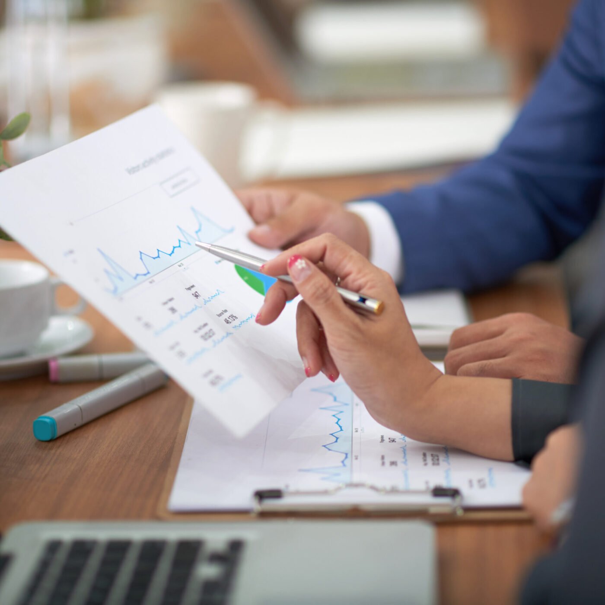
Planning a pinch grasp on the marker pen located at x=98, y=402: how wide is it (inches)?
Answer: Approximately 0.7 in.
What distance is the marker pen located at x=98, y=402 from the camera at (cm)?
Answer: Approximately 80.1 cm.
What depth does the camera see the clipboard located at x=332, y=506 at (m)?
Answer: Approximately 0.674 m.
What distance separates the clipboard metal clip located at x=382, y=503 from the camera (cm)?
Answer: Approximately 67.6 cm.
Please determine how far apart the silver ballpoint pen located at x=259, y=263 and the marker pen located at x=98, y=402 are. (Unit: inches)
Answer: Approximately 6.0 in.
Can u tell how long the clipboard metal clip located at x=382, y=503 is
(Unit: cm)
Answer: Approximately 12.0 cm.
